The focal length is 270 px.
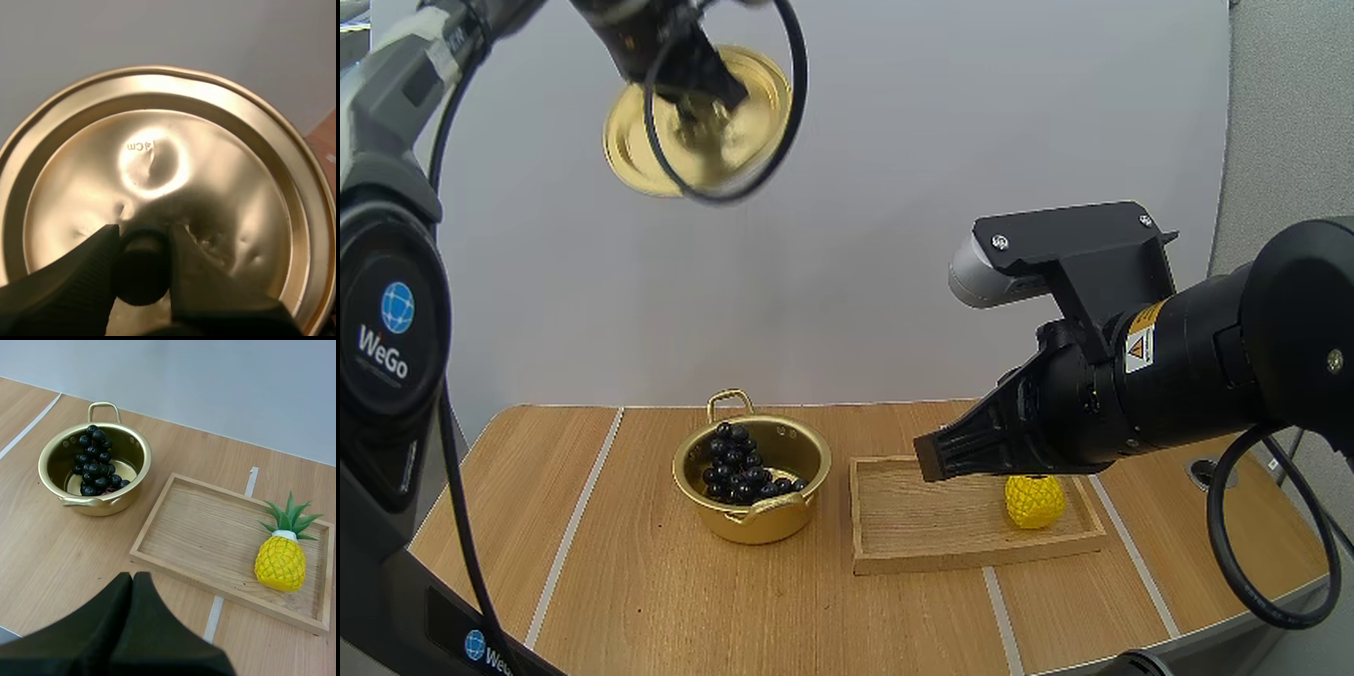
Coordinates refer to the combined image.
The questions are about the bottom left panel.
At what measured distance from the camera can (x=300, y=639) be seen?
1.096 feet

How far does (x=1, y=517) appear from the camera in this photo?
0.424m

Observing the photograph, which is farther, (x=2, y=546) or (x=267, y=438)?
(x=267, y=438)

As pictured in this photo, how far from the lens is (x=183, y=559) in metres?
0.384

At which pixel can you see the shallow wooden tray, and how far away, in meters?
[205, 537], 0.405 meters

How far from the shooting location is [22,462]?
1.615ft

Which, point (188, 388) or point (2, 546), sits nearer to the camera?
point (2, 546)

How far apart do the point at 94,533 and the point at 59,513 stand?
0.228 feet

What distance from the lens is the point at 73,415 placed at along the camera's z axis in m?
0.572

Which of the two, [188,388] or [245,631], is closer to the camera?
[245,631]

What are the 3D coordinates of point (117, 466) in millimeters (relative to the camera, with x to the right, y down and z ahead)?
(-90, -74, 483)

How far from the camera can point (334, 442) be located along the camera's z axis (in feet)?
1.538

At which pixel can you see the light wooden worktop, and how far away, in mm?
[23, 550], 393 mm

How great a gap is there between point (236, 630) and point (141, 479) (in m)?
0.233

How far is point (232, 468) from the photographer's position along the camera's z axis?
0.496 metres

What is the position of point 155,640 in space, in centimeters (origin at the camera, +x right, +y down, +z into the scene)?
(-0.3, 3.1, 6.2)

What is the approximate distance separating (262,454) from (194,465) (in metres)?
0.135

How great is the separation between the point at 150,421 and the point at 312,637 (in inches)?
18.27

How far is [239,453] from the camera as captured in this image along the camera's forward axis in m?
0.517
